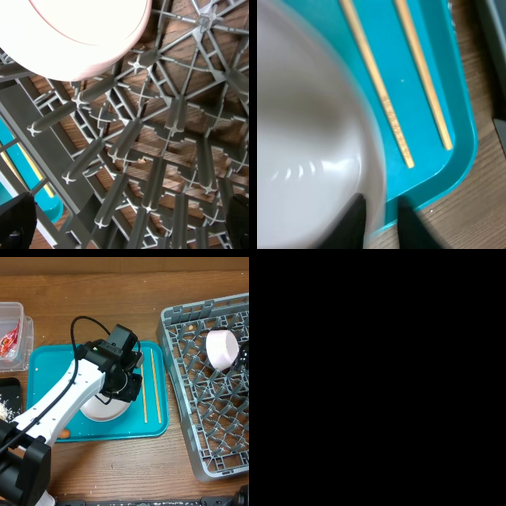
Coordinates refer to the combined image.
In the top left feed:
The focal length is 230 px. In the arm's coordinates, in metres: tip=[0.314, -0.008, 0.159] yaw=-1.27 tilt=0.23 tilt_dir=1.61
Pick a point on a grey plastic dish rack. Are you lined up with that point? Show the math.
Grey plastic dish rack: at (202, 146)
Going straight down, the gripper lands at: (164, 105)
Offset right in the image ~ 0.041 m
Offset up in the image ~ -0.035 m
Image right, in the arm's axes = (cos(yaw), sin(yaw)) = (cos(-1.27), sin(-1.27)) = (0.296, -0.955)
Image up, in the arm's axes = (-sin(yaw), cos(yaw)) = (0.955, 0.296)
Move = offset right * image right + offset up * image up = 0.041 * (0.296, -0.955) + (-0.035) * (0.955, 0.296) = (-0.021, -0.050) m
Goal = tip + move = (0.314, -0.008) + (-0.021, -0.050) = (0.293, -0.058) m
Length of the move = sqrt((-0.021)**2 + (-0.050)**2) = 0.054 m
Lined up (within 0.02 m)? 0.054 >= 0.02, so no
